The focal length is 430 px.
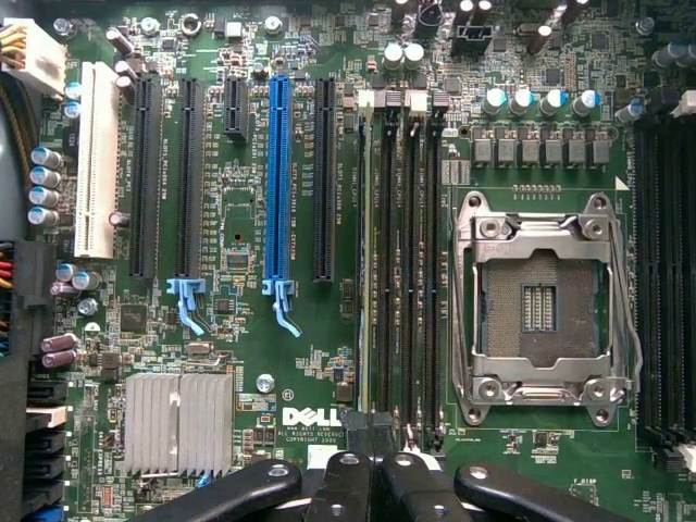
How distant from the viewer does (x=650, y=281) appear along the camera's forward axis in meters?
0.19

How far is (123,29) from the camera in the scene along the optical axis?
20.1 centimetres

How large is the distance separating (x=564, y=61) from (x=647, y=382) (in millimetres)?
149

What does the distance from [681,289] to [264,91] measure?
0.683 feet

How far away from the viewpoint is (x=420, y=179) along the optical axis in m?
0.19

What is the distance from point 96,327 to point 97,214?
52mm

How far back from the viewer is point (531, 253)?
0.605 feet

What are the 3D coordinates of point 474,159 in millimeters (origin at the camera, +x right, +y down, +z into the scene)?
(57, -48, 191)

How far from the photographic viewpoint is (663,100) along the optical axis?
177 mm

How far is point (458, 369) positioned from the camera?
0.19m

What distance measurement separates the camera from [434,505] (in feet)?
0.26

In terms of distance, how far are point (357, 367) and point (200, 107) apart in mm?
138

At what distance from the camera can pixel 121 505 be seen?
19.2 cm

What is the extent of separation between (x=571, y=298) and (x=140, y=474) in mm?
208

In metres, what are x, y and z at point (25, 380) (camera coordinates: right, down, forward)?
(-0.130, 0.046, 0.171)

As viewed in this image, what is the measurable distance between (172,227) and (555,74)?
0.19 m

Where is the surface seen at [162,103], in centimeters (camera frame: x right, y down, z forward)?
(-8.7, -7.6, 20.0)

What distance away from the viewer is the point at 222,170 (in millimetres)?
198
